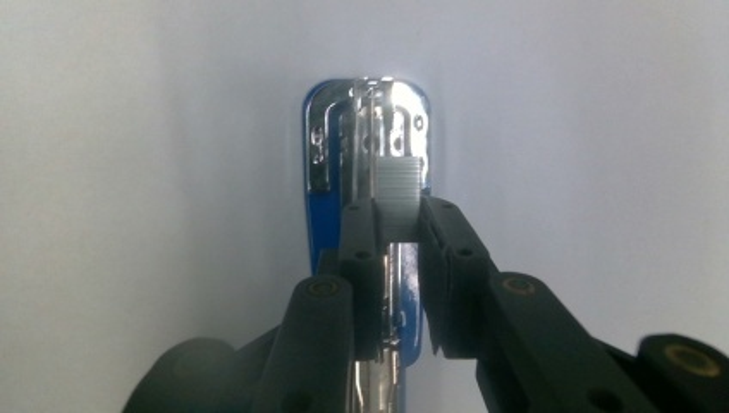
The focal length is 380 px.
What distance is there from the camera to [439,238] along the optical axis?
0.088m

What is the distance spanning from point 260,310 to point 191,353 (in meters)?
0.120

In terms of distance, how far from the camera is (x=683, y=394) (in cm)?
5.0

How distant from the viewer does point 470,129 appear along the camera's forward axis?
174mm

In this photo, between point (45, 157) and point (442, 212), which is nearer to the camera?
point (442, 212)

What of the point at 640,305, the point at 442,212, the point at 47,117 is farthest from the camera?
the point at 640,305

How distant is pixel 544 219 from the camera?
0.588 ft

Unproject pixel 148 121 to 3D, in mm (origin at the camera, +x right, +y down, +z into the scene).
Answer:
(-96, -38, 167)

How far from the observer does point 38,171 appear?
0.166 m

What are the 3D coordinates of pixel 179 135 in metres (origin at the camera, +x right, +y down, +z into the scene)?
(-0.083, -0.032, 0.168)

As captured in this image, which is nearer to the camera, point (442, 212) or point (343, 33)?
point (442, 212)

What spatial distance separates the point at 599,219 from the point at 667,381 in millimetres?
147

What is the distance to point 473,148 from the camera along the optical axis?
0.175 meters

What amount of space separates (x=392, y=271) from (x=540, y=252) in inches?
3.28

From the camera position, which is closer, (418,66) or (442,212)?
(442,212)

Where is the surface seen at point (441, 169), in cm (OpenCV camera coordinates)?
(3.6, -1.7, 17.5)

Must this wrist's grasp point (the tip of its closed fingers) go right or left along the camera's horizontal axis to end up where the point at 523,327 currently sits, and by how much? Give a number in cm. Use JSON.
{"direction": "right", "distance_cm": 1.7}

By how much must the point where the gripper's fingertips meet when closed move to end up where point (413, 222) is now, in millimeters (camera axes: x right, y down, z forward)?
(6, -1, 2)

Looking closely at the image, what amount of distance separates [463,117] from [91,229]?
178 millimetres

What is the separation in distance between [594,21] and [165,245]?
0.224 metres

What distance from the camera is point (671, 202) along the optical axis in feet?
0.595

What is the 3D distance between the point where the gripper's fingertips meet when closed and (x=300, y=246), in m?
0.074

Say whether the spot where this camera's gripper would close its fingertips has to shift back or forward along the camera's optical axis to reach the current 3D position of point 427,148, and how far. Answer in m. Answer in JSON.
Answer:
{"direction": "forward", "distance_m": 0.055}

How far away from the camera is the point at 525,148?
0.577ft

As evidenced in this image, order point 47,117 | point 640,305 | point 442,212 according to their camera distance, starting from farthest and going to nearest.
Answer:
point 640,305, point 47,117, point 442,212

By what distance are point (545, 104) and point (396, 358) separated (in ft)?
0.437

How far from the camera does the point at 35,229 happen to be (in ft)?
0.551
